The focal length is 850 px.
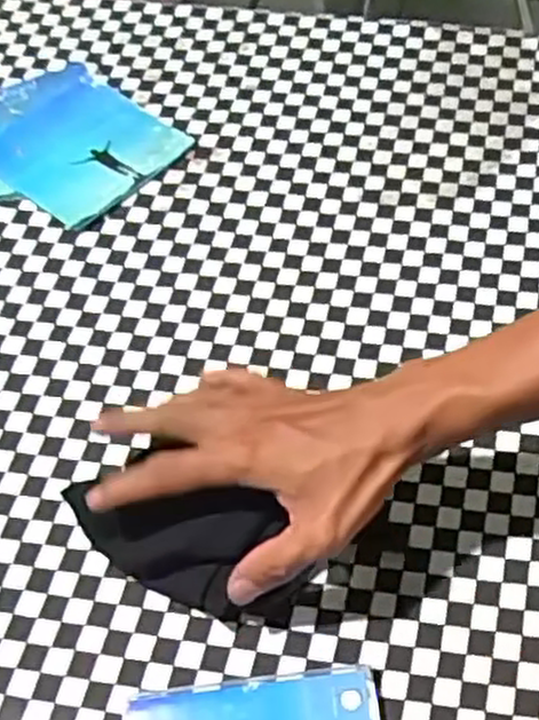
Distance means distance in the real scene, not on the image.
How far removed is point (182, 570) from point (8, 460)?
0.143 m

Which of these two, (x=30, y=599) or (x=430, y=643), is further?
(x=30, y=599)

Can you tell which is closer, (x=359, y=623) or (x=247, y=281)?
(x=359, y=623)

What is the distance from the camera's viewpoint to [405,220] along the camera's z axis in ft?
2.000

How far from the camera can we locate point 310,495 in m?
0.401

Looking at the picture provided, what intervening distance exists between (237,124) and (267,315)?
0.648ft

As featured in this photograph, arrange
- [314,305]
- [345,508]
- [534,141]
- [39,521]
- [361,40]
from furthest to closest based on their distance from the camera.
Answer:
[361,40] > [534,141] > [314,305] > [39,521] > [345,508]

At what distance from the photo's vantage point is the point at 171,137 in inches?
26.69

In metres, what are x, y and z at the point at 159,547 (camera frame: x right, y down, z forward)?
(-0.057, 0.099, 0.444)

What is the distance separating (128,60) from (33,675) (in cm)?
52.1

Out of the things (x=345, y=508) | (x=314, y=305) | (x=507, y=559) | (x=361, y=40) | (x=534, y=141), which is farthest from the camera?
(x=361, y=40)

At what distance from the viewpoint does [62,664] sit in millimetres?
437

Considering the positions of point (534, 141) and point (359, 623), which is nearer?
point (359, 623)

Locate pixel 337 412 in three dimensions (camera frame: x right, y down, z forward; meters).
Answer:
(0.033, 0.026, 0.414)

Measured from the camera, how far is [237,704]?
0.402 meters

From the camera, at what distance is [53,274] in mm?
612

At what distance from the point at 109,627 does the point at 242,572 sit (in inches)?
3.49

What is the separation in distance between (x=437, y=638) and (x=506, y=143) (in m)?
0.396

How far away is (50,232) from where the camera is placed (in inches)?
25.05

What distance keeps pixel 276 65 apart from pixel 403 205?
0.636ft

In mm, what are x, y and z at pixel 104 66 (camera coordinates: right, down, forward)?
(-134, -240, 752)

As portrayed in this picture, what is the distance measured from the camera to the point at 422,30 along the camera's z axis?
741 mm

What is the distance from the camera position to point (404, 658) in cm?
41.5
